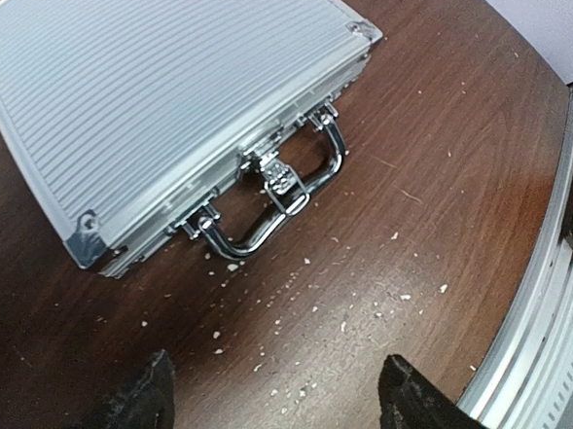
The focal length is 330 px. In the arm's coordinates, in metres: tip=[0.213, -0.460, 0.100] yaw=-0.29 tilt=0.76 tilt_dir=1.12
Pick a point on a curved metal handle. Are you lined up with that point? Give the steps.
Curved metal handle: pixel (276, 215)
Spot straight below the gripper: (251, 346)
Gap right in the image ≈ 0.012 m
Gap up in the image ≈ 0.076 m
Image right, in the arm's axes = (cos(yaw), sin(yaw)) = (cos(-0.29), sin(-0.29)) = (0.958, -0.286)
Image up, in the arm's axes = (-sin(yaw), cos(yaw)) = (0.286, 0.958)
Move = gap right × image right + gap up × image up = 0.012 × (0.958, -0.286) + 0.076 × (0.286, 0.958) = (0.033, 0.069) m
Goal = tip + move = (0.213, -0.460) + (0.033, 0.069) = (0.246, -0.391) m
Distance to move = √(0.033² + 0.069²) = 0.076 m
Lined up (within 0.02 m)? 0.076 ≥ 0.02, so no
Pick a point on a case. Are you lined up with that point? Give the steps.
Case: pixel (142, 83)
Spot straight below the gripper: (251, 346)
Gap right in the image ≈ -0.063 m
Gap up in the image ≈ 0.119 m
Image right, in the arm's axes = (cos(yaw), sin(yaw)) = (cos(-0.29), sin(-0.29)) = (0.958, -0.286)
Image up, in the arm's axes = (-sin(yaw), cos(yaw)) = (0.286, 0.958)
Move = gap right × image right + gap up × image up = -0.063 × (0.958, -0.286) + 0.119 × (0.286, 0.958) = (-0.026, 0.132) m
Goal = tip + move = (0.213, -0.460) + (-0.026, 0.132) = (0.187, -0.328) m
Distance to move = √((-0.026)² + 0.132²) = 0.135 m
Lined up (within 0.02 m)? 0.135 ≥ 0.02, so no
